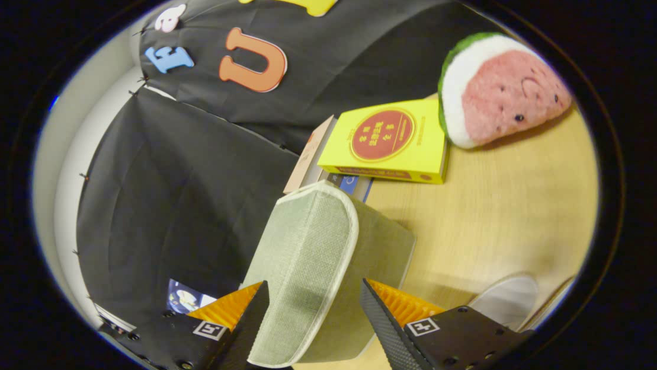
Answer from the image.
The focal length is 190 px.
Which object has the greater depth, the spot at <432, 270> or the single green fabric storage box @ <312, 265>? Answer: spot at <432, 270>
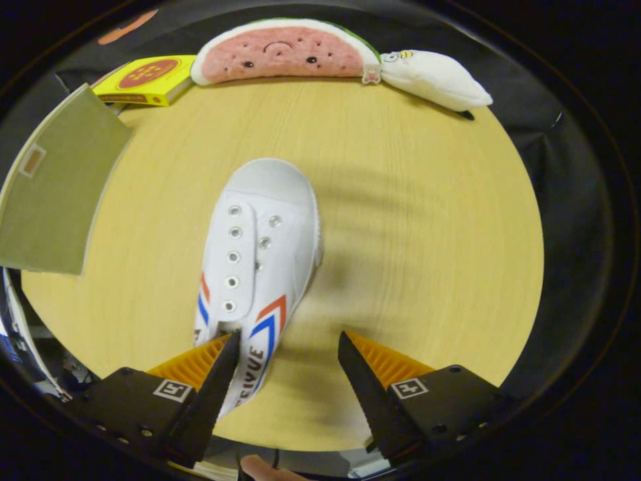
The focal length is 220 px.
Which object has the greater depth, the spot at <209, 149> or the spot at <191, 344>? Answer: spot at <209, 149>
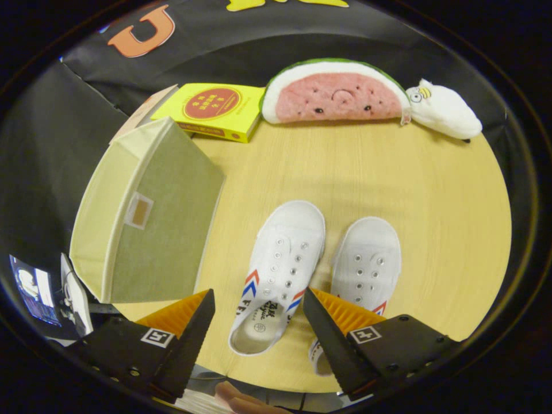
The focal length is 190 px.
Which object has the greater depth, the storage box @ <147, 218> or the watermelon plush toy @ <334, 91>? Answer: watermelon plush toy
